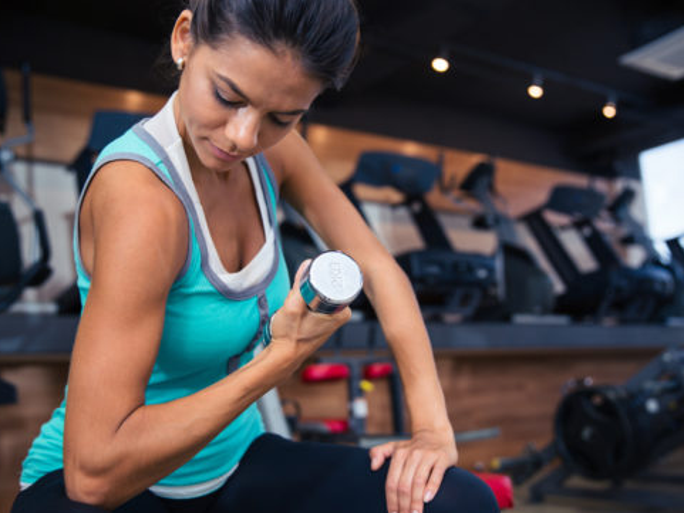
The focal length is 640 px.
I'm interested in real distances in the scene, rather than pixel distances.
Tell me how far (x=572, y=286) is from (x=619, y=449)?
6.65 feet

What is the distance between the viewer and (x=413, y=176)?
425cm

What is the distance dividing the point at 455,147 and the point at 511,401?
2584mm

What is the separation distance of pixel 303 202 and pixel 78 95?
3442 mm

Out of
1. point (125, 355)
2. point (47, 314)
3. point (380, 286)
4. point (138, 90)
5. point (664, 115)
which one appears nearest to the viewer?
point (125, 355)

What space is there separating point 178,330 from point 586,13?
4.88 m

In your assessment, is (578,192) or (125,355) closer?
(125,355)

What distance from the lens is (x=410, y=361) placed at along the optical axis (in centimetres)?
105

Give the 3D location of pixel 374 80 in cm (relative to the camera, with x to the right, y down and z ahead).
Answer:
(24, -131, 475)

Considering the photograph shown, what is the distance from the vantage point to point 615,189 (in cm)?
710

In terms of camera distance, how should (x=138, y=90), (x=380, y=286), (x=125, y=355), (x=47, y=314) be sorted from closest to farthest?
(x=125, y=355) → (x=380, y=286) → (x=47, y=314) → (x=138, y=90)

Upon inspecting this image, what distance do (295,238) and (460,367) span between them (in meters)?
1.39

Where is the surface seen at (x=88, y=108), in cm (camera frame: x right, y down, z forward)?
(-164, -96, 411)

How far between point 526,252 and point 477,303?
0.67 m

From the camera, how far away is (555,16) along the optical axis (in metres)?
4.87

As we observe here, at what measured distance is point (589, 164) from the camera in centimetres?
691

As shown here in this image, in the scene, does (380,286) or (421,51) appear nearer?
(380,286)

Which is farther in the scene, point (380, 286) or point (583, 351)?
point (583, 351)

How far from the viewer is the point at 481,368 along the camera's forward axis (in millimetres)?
4138

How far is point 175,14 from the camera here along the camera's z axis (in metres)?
1.08

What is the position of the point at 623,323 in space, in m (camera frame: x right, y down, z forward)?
(2.17, 0.52, 4.93)

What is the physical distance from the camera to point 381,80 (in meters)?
5.20

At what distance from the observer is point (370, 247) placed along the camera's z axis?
1127 millimetres
